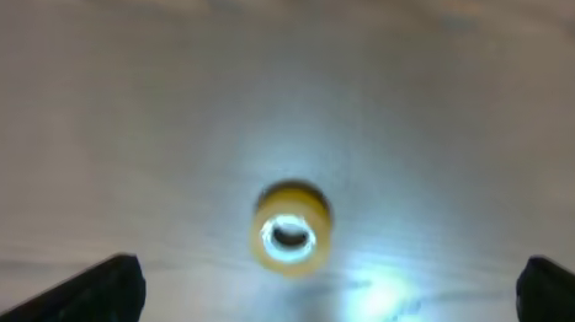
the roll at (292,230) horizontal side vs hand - left
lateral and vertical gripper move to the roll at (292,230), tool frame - 2.2 cm to the left; 10.3 cm down
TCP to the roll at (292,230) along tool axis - 14.4 cm
